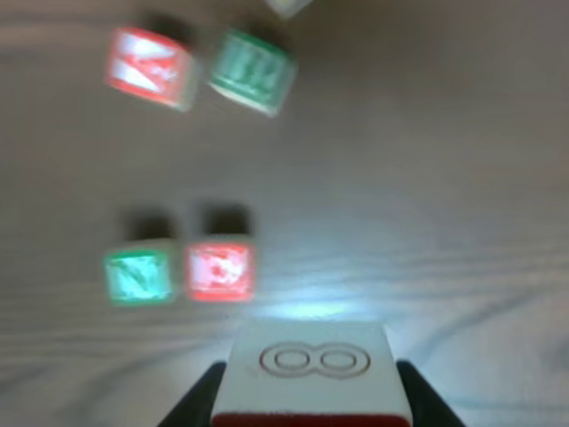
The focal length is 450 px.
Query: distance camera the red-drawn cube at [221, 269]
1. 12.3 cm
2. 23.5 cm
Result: 2
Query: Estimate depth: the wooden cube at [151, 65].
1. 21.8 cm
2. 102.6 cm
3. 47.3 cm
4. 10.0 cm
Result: 1
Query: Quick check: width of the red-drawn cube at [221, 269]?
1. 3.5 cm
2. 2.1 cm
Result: 1
